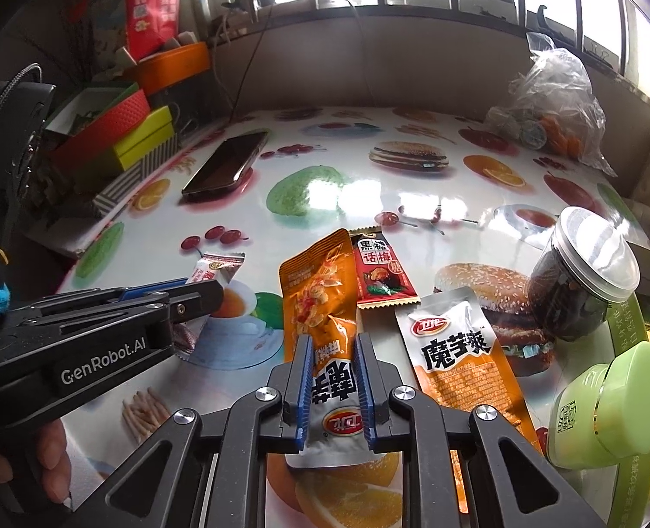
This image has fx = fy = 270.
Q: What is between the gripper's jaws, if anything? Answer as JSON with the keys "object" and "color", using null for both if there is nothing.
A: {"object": "snack pouch", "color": "orange"}
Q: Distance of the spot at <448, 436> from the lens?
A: 61 mm
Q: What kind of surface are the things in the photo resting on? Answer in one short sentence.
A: They are on a table with a glossy white cover printed with pictures of food.
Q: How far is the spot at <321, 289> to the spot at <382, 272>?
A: 44 mm
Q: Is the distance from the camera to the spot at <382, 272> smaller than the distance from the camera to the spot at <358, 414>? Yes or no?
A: no
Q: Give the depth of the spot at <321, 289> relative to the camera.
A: 136 mm
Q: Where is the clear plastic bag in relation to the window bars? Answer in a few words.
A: Below and in front of them
